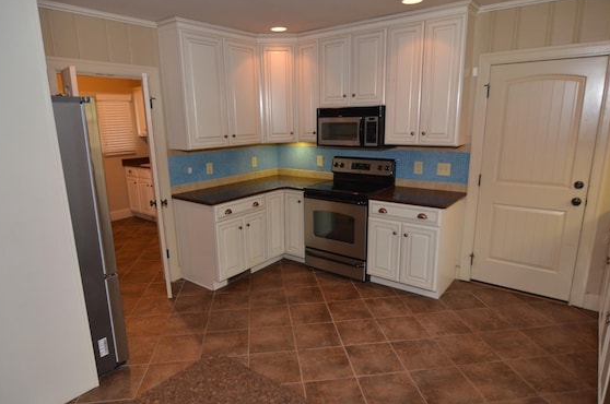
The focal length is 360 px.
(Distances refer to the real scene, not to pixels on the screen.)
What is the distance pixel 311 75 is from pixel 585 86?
2.38 m

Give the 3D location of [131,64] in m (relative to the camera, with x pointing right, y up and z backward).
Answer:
(-1.52, 1.20, -3.15)

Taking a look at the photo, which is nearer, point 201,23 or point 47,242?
point 47,242

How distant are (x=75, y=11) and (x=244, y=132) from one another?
1.72m

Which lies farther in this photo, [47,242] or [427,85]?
[427,85]

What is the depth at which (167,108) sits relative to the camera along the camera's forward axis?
11.2ft

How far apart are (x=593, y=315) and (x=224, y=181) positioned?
3.62m

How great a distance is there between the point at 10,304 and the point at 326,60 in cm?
324

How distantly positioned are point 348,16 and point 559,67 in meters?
1.77

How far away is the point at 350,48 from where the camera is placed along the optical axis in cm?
356

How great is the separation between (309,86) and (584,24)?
2.34 m

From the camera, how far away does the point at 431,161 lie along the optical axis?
11.9 ft

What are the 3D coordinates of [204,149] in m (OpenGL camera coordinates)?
(-1.00, 0.53, -3.62)

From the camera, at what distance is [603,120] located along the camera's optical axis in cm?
280

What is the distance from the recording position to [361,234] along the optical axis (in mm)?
3501

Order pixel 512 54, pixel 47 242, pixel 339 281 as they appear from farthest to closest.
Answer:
pixel 339 281 > pixel 512 54 > pixel 47 242

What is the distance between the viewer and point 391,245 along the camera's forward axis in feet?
11.1

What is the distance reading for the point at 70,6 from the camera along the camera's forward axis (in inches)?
107

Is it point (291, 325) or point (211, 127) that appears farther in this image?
point (211, 127)

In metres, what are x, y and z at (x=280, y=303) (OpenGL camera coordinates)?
(-0.22, -0.91, -3.27)

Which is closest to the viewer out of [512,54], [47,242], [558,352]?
[47,242]

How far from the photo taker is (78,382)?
218cm

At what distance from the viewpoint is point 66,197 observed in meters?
1.97
